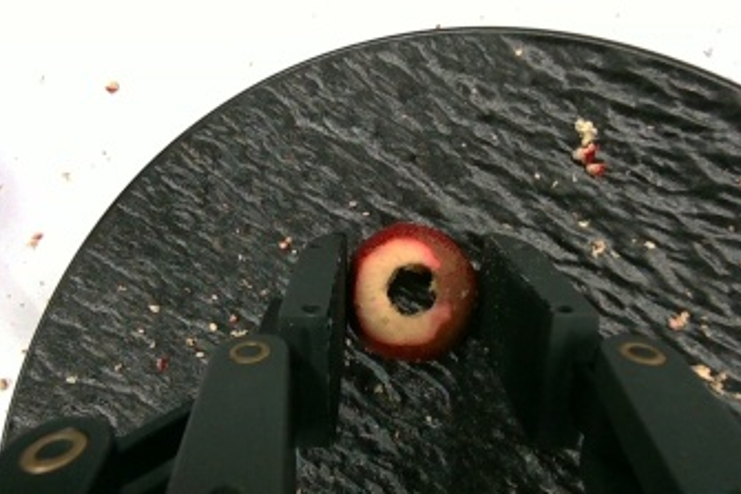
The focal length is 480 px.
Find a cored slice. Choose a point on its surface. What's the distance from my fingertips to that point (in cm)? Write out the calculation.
Where the fingertips would meet: pixel (410, 264), depth ≈ 11.2 cm
Cored slice: pixel (414, 291), depth ≈ 10.1 cm
Forward = object depth - fingertip depth = 10.1 - 11.2 = -1.1 cm
Right of the fingertips ≈ 0.0 cm
Down from the fingertips ≈ 0.5 cm
Straight-line distance = √(forward² + right² + down²) = √((-1.1)² + 0.0² + 0.5²) = 1.2 cm
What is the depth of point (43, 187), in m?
0.154
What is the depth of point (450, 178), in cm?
11.4
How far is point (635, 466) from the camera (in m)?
0.052
